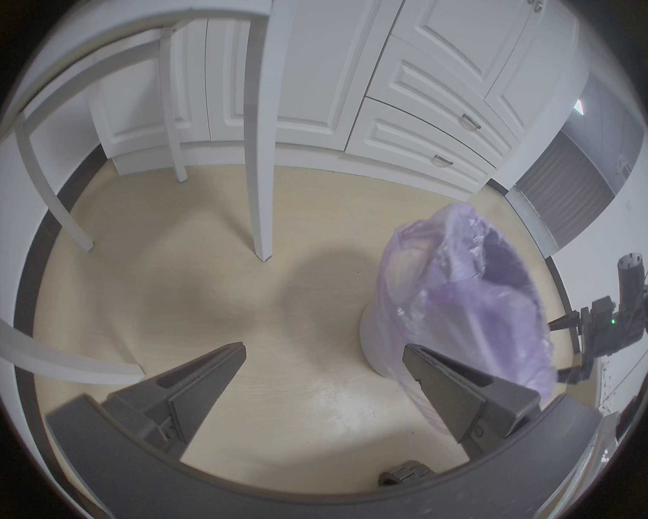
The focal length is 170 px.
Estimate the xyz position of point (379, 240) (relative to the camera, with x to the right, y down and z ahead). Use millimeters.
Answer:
(150, -53, 456)

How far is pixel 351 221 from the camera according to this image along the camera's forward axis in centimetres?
46.5

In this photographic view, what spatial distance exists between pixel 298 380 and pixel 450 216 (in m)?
0.310

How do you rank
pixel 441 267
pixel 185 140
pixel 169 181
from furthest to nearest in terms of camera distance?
pixel 169 181, pixel 185 140, pixel 441 267

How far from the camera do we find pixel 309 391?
24.5cm

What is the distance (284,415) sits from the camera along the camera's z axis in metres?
0.215

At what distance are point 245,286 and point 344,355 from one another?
8.76 inches

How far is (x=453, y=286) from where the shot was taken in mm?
112

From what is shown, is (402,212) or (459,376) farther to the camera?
(402,212)

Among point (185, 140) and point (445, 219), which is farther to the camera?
point (185, 140)

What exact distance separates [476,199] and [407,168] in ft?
2.657

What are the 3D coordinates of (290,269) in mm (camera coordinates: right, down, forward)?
(-66, 19, 350)

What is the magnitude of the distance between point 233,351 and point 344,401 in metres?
0.268

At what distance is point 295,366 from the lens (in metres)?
0.261

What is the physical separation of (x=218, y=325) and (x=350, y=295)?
0.840 ft

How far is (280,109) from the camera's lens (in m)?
0.357

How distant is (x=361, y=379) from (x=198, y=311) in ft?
1.031

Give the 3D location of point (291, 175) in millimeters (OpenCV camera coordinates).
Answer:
(-100, -265, 512)

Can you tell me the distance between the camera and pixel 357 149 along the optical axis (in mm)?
496

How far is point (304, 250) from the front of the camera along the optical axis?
381 mm

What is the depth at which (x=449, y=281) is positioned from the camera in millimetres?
115

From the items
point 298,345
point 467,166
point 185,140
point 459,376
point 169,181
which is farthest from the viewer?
point 467,166

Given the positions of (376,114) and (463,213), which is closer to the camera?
(463,213)
